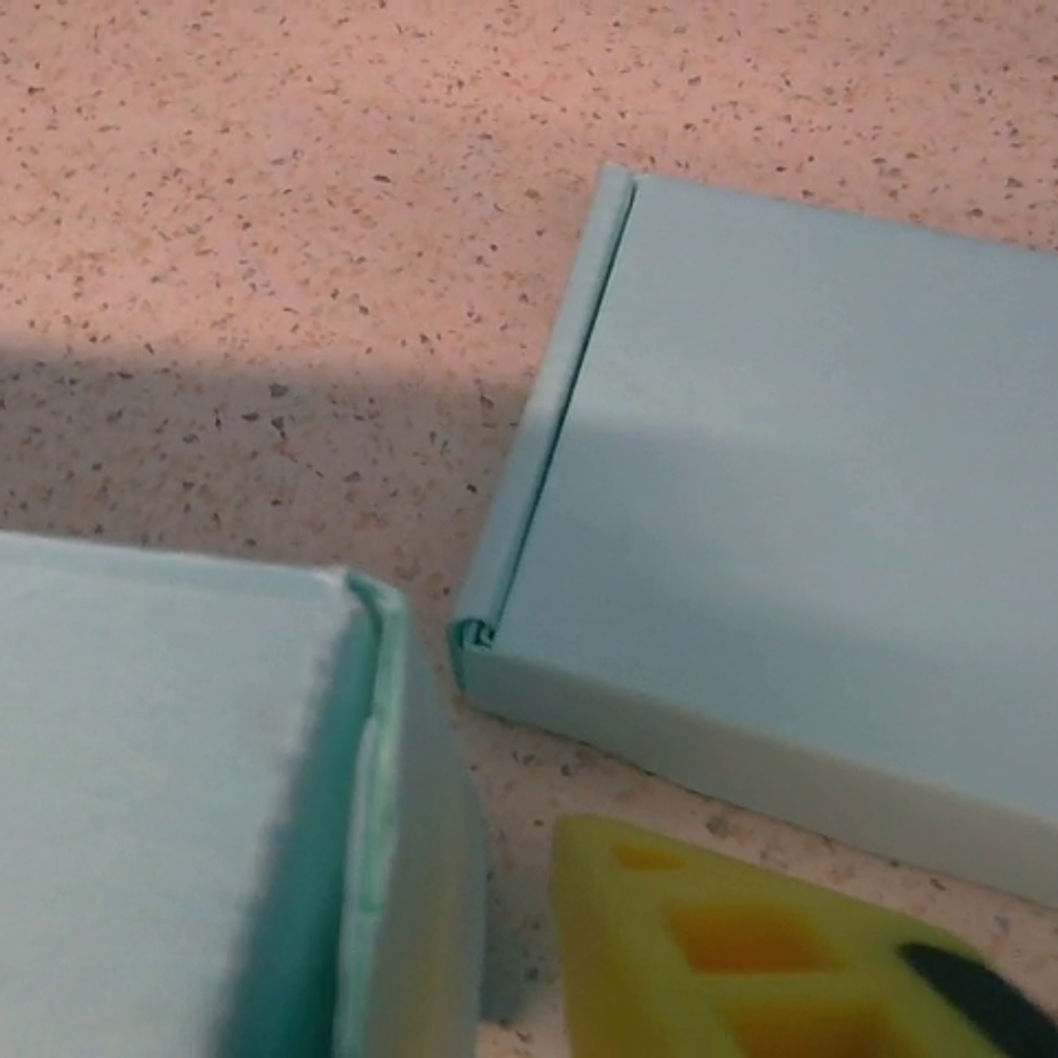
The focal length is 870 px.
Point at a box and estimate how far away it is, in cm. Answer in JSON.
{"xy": [801, 560], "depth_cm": 13.0}
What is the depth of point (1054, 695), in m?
0.119
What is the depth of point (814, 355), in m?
0.146
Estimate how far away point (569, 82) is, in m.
0.237
